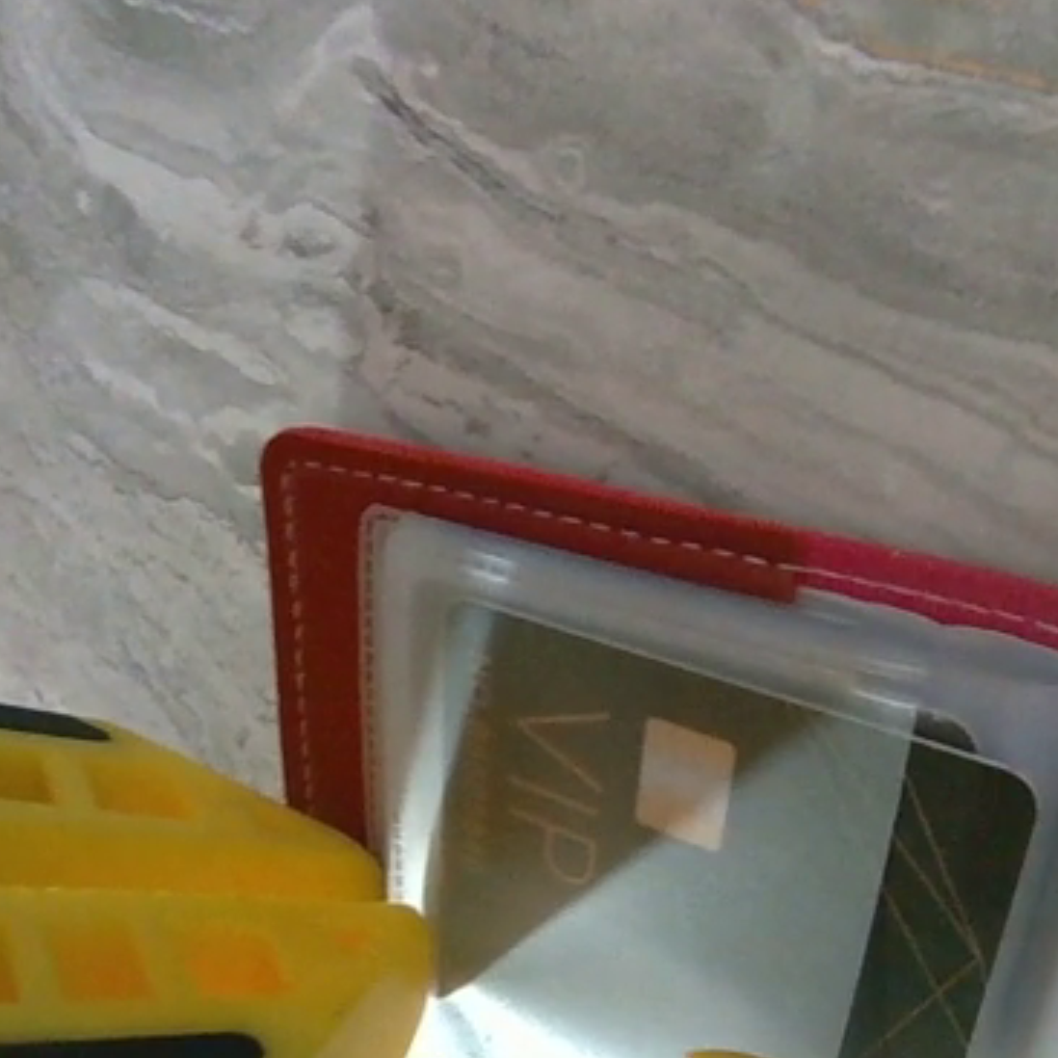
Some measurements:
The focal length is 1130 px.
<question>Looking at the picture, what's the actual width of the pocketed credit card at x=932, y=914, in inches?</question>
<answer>2.2 in</answer>
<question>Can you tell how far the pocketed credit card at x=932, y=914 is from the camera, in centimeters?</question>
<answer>9.5 cm</answer>
